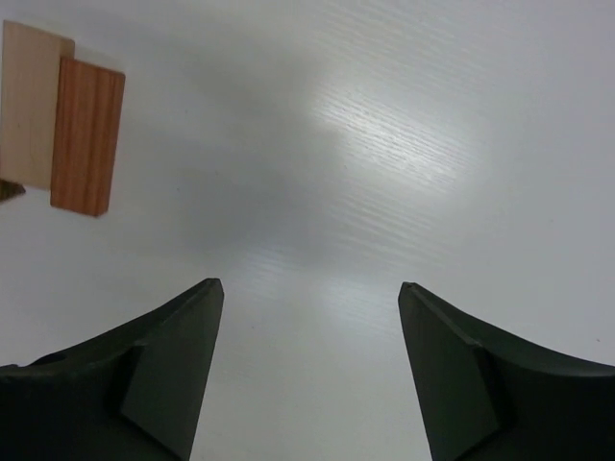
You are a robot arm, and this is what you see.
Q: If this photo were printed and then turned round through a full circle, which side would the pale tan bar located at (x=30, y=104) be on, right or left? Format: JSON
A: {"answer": "left"}
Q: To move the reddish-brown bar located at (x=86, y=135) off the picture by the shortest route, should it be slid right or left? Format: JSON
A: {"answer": "left"}
